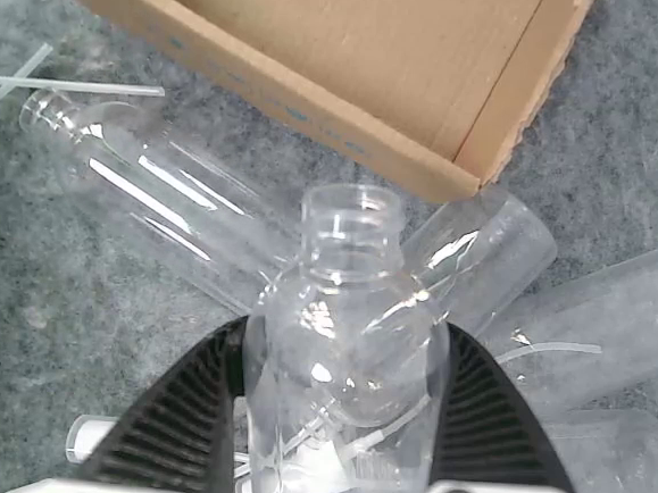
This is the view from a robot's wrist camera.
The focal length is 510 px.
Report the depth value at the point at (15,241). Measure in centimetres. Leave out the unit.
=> 20.2
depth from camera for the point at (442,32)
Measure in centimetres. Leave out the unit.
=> 20.7
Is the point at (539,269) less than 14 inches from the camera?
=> yes
